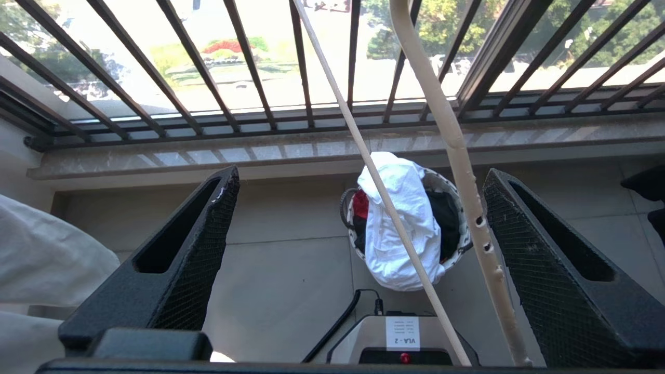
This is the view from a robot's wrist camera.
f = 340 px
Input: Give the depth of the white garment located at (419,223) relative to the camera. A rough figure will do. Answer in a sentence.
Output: Along the camera's viewing axis, the white garment located at (419,223) is 0.95 m out.
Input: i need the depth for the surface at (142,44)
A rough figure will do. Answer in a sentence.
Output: Seen from the camera, the surface at (142,44) lies at a depth of 0.78 m.
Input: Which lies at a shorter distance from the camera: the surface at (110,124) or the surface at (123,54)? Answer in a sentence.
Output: The surface at (110,124) and the surface at (123,54) differ in depth, and the closer of them is the surface at (123,54).
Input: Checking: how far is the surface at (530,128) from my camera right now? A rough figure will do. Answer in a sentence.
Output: Along the camera's viewing axis, the surface at (530,128) is 1.20 m out.
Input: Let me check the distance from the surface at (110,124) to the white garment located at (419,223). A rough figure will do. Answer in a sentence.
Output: The estimated distance from the white garment located at (419,223) to the surface at (110,124) is 1.00 m.
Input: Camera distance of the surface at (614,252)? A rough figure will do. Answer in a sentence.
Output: From where the picture was taken, the surface at (614,252) is about 1.32 m away.
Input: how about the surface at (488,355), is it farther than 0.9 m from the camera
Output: yes
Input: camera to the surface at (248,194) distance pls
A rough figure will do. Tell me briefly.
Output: The depth of the surface at (248,194) is 1.38 m.
